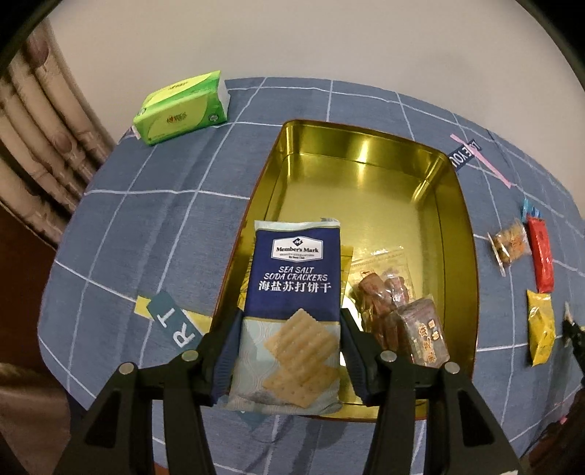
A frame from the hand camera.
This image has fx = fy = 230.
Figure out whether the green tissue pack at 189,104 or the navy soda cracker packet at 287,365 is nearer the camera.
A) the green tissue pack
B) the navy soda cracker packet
B)
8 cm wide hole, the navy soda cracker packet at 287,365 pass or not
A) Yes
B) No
A)
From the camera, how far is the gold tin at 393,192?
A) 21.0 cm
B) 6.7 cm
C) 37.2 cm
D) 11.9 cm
A)
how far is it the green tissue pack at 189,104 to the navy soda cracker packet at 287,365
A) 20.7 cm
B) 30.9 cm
B)
